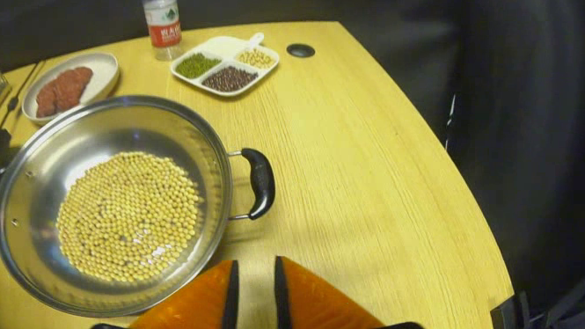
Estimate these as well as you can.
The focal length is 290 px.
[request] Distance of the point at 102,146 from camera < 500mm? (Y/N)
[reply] Y.
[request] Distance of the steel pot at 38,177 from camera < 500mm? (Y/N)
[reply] Y.
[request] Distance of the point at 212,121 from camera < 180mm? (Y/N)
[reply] N.
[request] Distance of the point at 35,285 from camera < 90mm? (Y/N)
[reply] N.
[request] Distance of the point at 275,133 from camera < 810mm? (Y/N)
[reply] Y.
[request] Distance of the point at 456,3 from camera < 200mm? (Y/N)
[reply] N.
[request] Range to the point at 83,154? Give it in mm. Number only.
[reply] 281
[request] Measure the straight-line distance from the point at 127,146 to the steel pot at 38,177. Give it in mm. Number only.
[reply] 131
